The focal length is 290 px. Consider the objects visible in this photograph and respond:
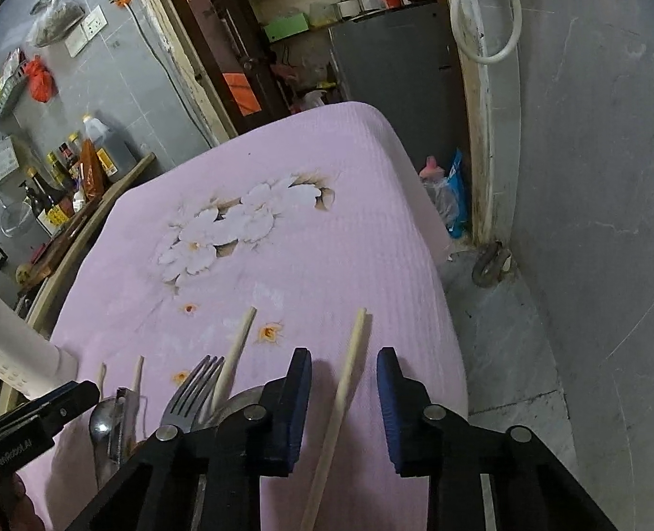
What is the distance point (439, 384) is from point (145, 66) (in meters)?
0.916

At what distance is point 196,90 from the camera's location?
63.0 centimetres

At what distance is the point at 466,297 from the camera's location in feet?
3.035

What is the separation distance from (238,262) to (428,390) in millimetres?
153

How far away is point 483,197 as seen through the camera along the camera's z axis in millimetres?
860

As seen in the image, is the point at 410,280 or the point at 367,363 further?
the point at 410,280

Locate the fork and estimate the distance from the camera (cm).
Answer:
(190, 399), 12.8 cm

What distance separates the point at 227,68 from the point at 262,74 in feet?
0.592

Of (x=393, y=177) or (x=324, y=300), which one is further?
(x=393, y=177)

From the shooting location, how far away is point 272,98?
4.358 feet

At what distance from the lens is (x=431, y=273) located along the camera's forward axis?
161 mm

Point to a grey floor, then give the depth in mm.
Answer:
(505, 342), 768 mm

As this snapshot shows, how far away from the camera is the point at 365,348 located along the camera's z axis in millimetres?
130

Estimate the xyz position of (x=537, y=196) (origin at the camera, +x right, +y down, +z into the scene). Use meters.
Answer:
(0.583, -0.203, 0.653)

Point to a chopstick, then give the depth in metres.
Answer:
[338, 419], 0.109 metres

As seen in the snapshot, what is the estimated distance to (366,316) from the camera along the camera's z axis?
0.141 metres

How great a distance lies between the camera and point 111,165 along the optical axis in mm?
653

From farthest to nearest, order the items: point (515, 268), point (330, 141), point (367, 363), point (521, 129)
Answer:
point (515, 268)
point (521, 129)
point (330, 141)
point (367, 363)

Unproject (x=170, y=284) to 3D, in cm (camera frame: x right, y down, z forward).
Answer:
(-13.3, 1.4, 22.4)

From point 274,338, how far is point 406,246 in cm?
9.3
